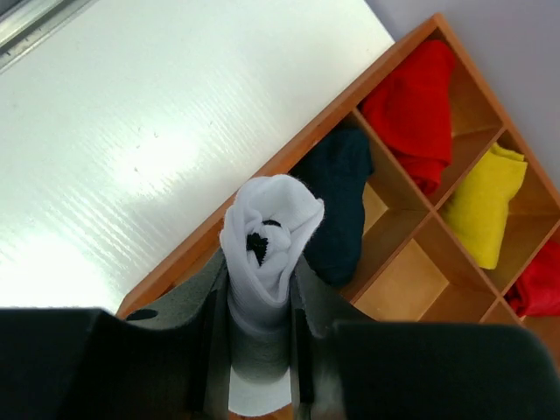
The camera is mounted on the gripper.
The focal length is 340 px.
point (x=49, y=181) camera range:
19.4 cm
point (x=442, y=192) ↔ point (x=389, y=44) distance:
11.8 cm
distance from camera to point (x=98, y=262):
20.2 cm
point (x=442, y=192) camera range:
22.2 cm
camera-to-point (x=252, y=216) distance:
12.5 cm
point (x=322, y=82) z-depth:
23.9 cm
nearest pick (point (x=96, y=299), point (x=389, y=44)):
point (x=96, y=299)
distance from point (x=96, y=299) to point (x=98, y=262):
2.3 cm
